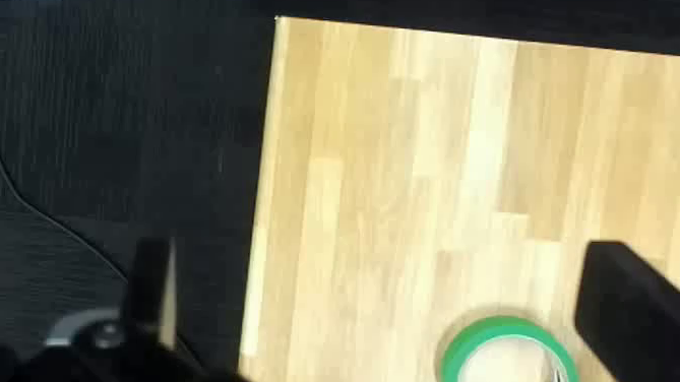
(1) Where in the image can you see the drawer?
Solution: drawer not visible
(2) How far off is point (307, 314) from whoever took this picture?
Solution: 613 mm
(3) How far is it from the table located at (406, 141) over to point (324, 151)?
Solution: 64 mm
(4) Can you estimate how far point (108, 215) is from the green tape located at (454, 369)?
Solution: 918 mm
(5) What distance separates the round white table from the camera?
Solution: can't see any round white table
